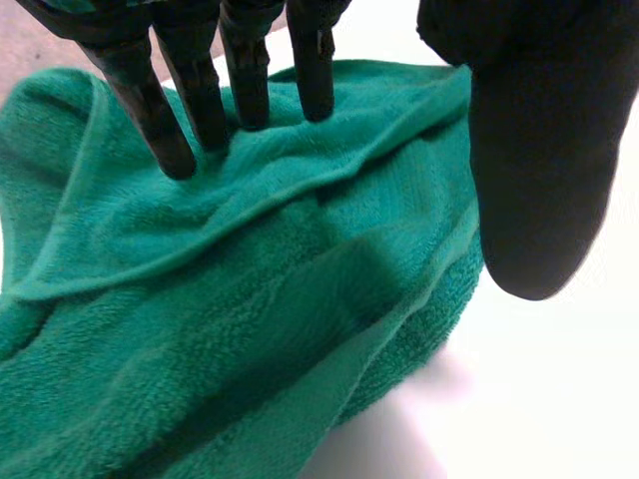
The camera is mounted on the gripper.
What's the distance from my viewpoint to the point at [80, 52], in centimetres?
60.1 centimetres
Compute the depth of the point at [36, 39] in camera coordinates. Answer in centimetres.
56.6 centimetres
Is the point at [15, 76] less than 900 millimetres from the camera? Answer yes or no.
yes
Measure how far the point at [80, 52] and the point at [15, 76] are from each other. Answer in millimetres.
96 millimetres
